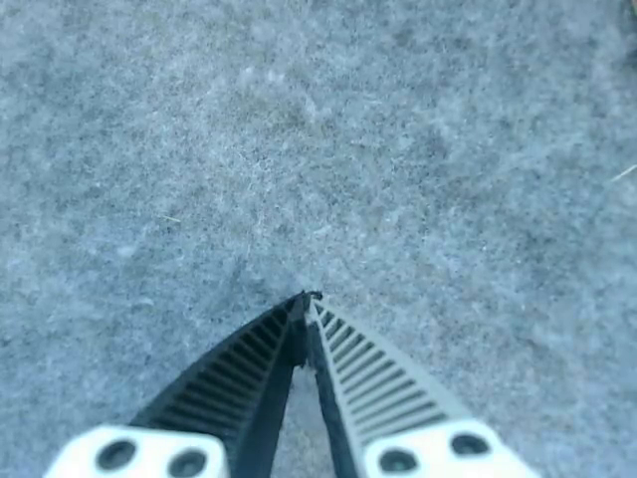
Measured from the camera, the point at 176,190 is 0.143 metres away.
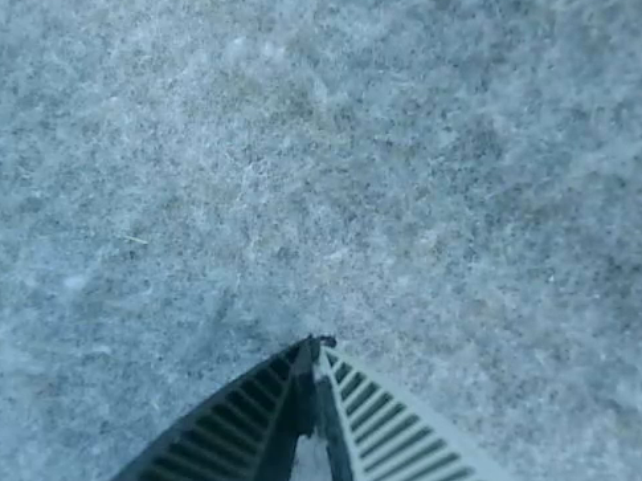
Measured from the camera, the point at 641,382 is 0.125 metres away.
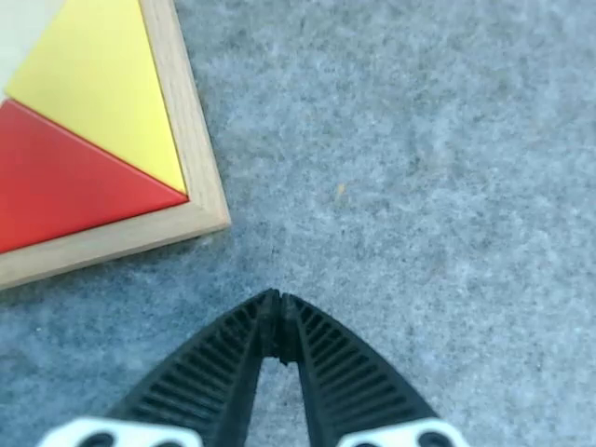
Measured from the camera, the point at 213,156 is 0.138 metres away.
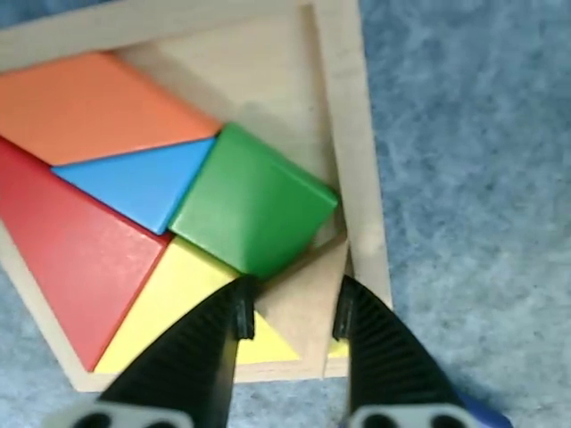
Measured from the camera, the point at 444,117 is 0.104 metres away.
